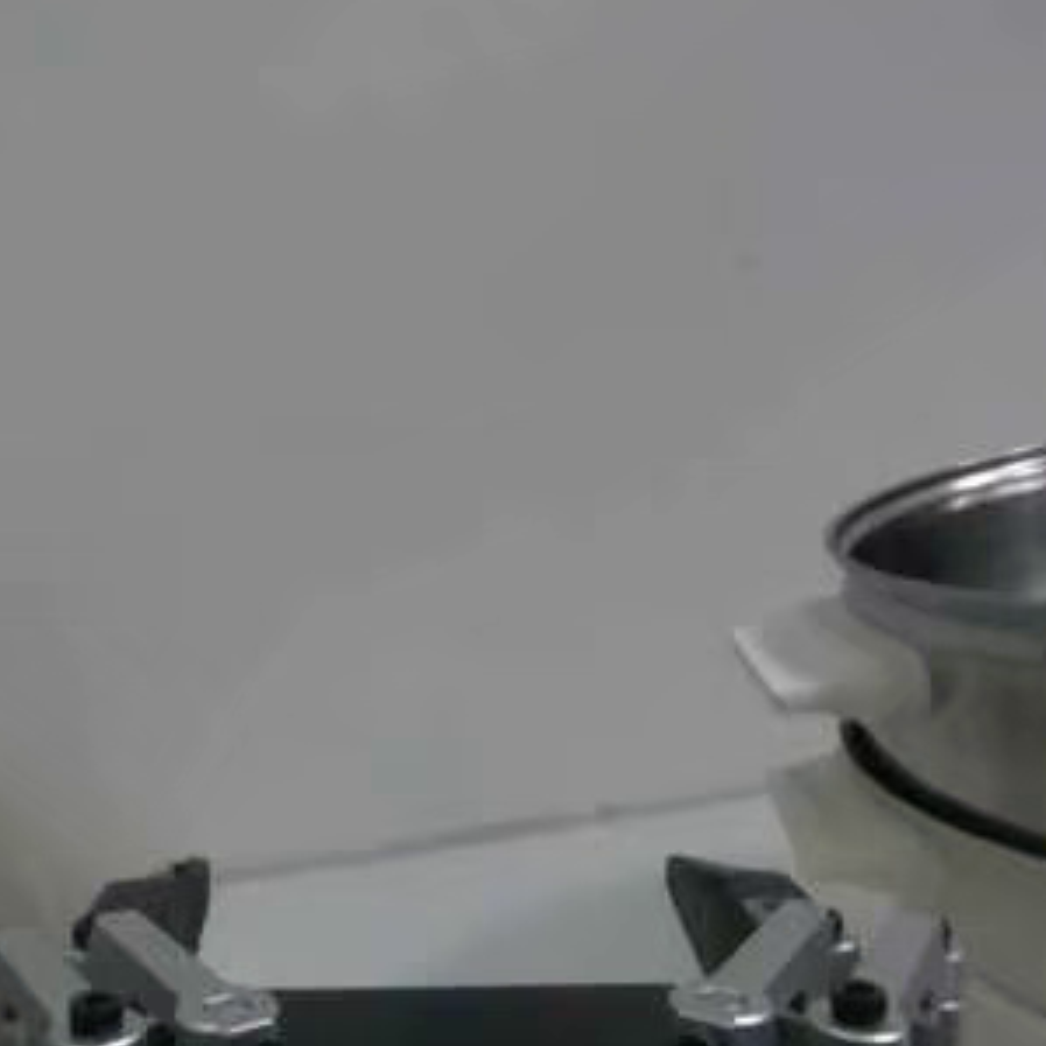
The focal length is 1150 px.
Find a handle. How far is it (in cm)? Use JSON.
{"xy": [834, 666], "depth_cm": 35.3}
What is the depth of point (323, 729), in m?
0.74
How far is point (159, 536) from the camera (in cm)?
72.0
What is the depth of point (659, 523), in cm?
70.0
